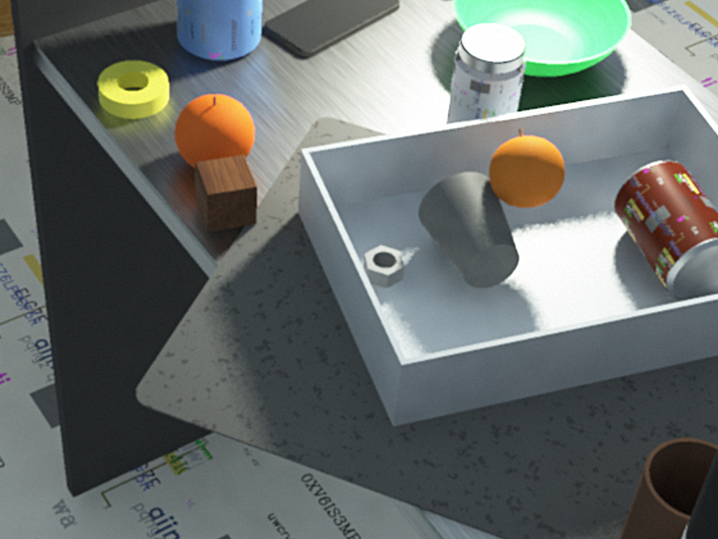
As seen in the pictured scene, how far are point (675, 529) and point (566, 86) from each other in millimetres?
608

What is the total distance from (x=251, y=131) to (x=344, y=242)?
19.7cm

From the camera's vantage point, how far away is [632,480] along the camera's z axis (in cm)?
114.9

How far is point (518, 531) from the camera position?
110.6 centimetres

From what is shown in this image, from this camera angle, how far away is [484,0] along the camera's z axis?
5.114ft

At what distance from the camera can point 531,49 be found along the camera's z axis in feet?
5.042

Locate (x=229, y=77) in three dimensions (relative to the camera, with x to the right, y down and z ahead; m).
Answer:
(-0.131, -0.195, 1.475)

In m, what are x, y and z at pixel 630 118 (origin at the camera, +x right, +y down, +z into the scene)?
(0.257, -0.143, 1.390)

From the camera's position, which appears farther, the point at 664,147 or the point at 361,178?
the point at 664,147

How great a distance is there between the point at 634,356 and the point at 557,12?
50.3 centimetres

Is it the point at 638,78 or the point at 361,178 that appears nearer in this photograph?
the point at 361,178

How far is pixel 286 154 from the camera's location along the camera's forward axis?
1.397 metres

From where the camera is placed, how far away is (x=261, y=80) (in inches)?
58.09

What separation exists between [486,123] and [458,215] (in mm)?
121

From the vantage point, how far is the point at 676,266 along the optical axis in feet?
4.084

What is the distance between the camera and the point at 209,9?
144.1 cm
